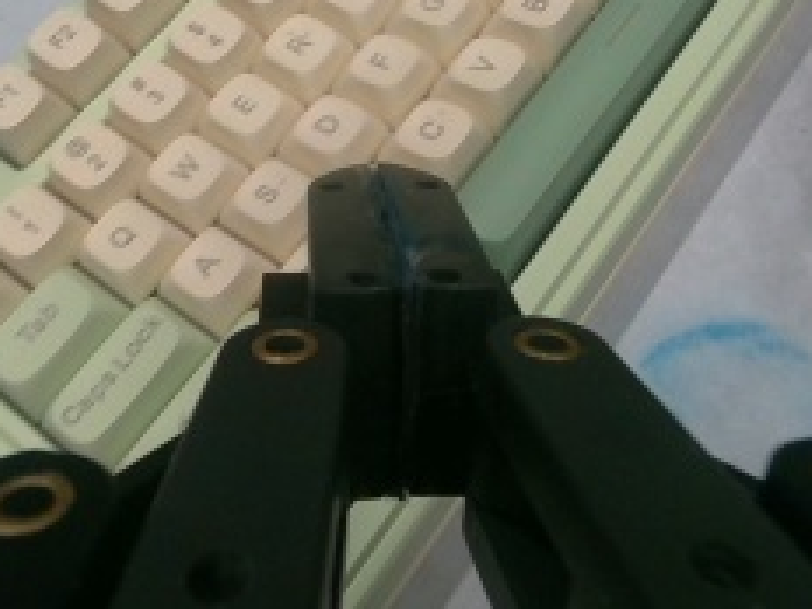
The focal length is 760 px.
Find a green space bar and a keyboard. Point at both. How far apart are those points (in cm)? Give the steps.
Green space bar: at (526, 183), depth ~ 14.1 cm
Keyboard: at (488, 22), depth ~ 16.3 cm
Gap across the image ~ 3.8 cm
Depth gap = 16.3 - 14.1 = 2.2 cm
Distance = sqrt(gap across the image**2 + depth gap**2) = sqrt(3.8**2 + 2.2**2) = 4.4 cm
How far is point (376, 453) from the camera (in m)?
0.09
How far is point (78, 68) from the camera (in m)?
0.17
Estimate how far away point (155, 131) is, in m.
0.16
